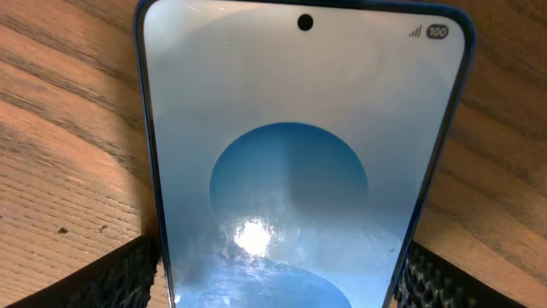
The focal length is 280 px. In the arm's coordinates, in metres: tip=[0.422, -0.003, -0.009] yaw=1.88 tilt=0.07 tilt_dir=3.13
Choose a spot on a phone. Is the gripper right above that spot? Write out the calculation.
Phone: pixel (278, 278)
Going straight down, the gripper lands at: (272, 252)
Error right in the picture ≈ 0.001 m
Error up in the picture ≈ -0.003 m
Picture right, in the arm's axes = (cos(yaw), sin(yaw)) = (cos(1.88), sin(1.88)) = (-0.304, 0.953)
Picture up, in the arm's axes = (-sin(yaw), cos(yaw)) = (-0.953, -0.304)
Move = error right × picture right + error up × picture up = 0.001 × (-0.304, 0.953) + (-0.003) × (-0.953, -0.304) = (0.003, 0.002) m
Goal = tip + move = (0.422, -0.003) + (0.003, 0.002) = (0.425, -0.001) m
Distance to move = √(0.003² + 0.002²) = 0.004 m
Lined up (within 0.02 m)? 0.004 < 0.02, so yes
